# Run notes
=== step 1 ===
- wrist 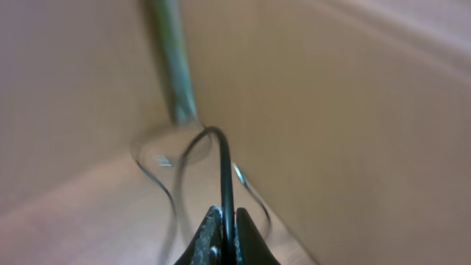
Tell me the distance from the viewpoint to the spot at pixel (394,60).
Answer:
17.4 cm from the camera.
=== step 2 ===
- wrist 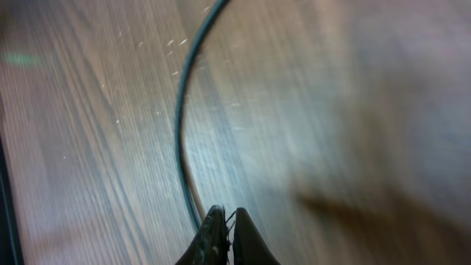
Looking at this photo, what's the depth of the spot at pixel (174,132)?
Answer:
15.4 cm.
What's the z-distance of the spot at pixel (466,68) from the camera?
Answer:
8.7 cm, roughly.
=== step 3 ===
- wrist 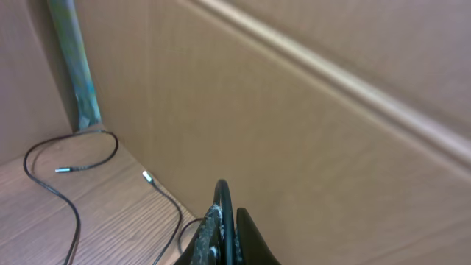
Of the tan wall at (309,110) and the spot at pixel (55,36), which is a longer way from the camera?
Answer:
The spot at pixel (55,36) is further.
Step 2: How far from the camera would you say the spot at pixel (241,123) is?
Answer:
13.1 cm, roughly.
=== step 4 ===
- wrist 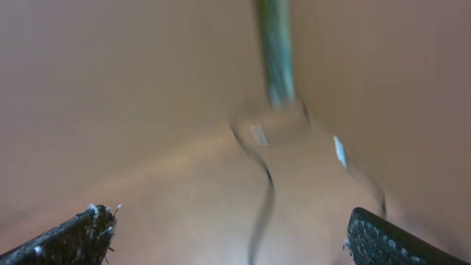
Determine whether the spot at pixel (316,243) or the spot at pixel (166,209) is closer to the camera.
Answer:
The spot at pixel (316,243) is nearer the lens.
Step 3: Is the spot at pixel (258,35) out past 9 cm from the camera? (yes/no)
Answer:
Yes
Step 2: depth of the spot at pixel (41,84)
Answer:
Estimated at 23.3 cm.
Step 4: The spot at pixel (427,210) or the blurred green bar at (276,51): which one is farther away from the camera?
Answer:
I think the blurred green bar at (276,51).
